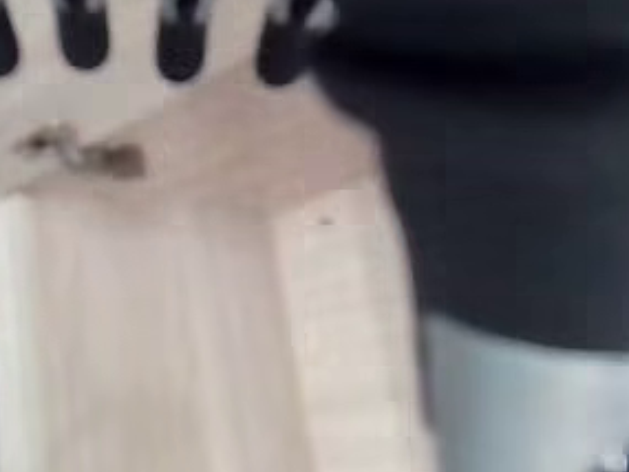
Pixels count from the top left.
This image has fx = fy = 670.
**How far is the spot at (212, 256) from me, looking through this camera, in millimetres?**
Estimated at 685 mm.

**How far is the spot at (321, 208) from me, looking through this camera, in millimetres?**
Estimated at 739 mm.

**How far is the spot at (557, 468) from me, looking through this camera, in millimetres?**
Estimated at 81 mm.

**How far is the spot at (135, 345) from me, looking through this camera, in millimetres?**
Estimated at 579 mm.

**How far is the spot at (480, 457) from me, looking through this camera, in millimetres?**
Estimated at 84 mm.

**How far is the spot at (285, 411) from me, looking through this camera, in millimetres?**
Estimated at 722 mm.

